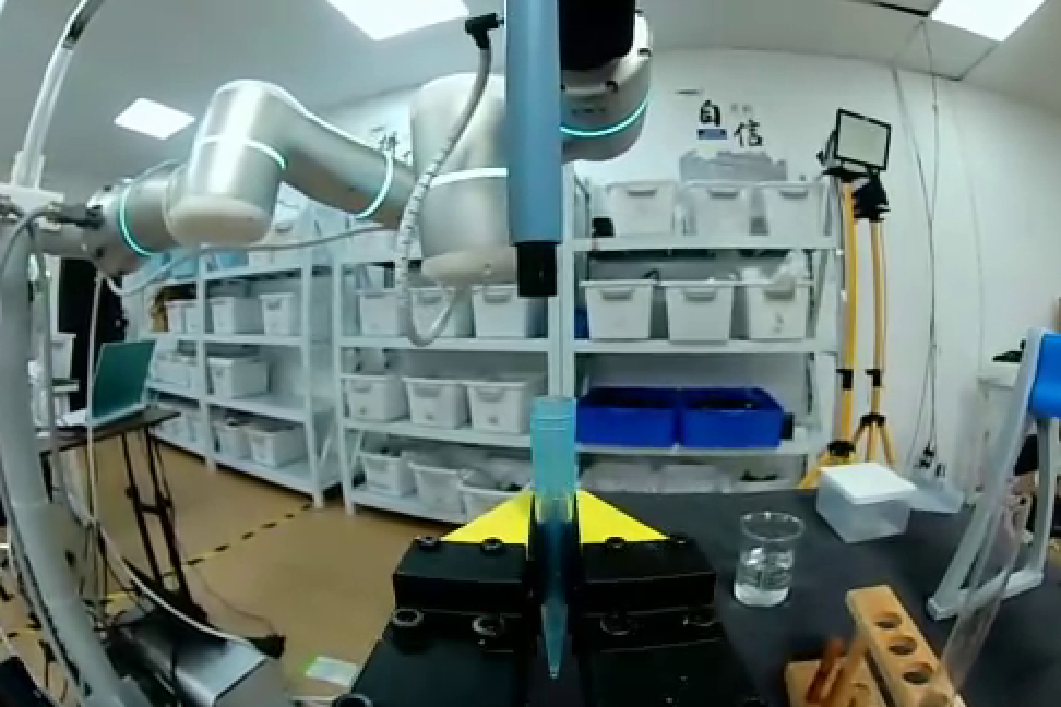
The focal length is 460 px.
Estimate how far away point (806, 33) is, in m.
1.904
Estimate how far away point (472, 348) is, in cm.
200.4
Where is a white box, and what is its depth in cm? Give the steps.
Location: (618, 304)
Edge pixels: (588, 309), (651, 309)
Apparent span = 651 − 588 = 63 px
True span ≈ 24.9 cm
Distance from the camera = focal length × true span ÷ apparent span = 460 × 24.9 ÷ 63 = 181.8 cm
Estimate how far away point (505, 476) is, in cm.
209.5
